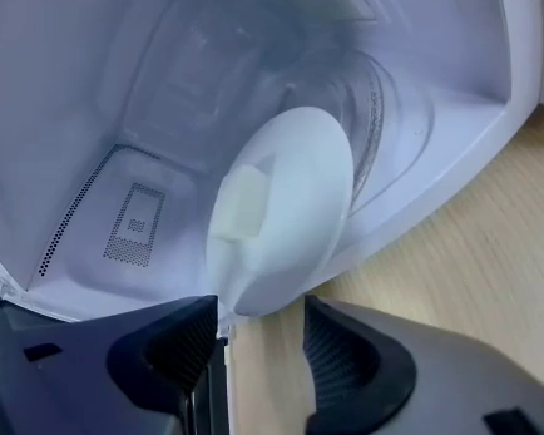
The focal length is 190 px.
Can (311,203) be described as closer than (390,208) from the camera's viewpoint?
No

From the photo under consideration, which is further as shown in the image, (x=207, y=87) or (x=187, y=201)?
(x=187, y=201)

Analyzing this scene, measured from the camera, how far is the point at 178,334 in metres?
0.063

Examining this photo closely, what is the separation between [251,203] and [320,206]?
4.7cm

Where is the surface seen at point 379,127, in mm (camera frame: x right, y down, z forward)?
(63, -51, 96)

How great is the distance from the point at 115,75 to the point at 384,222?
303 millimetres

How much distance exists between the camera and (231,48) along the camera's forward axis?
0.192m

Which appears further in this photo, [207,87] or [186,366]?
[207,87]

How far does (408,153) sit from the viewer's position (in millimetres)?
80

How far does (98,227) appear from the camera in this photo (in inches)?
6.66

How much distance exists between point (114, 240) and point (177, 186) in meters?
0.134

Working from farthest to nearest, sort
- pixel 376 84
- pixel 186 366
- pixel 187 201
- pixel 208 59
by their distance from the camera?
pixel 187 201
pixel 208 59
pixel 376 84
pixel 186 366

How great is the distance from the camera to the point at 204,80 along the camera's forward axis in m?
0.217

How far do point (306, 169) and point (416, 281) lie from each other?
0.095m

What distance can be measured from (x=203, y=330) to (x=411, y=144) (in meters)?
0.137

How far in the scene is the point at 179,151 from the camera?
0.916 feet

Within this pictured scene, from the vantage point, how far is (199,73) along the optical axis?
20.8 cm

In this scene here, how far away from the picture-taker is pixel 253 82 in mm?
229

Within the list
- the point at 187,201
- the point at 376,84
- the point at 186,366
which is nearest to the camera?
the point at 186,366

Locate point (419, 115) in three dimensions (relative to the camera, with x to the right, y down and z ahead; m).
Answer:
(0.077, -0.051, 0.076)

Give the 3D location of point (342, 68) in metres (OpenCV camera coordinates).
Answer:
(0.063, -0.128, 0.132)

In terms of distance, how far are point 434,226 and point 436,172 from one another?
0.045 m

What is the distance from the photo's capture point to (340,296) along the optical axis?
13.3 cm
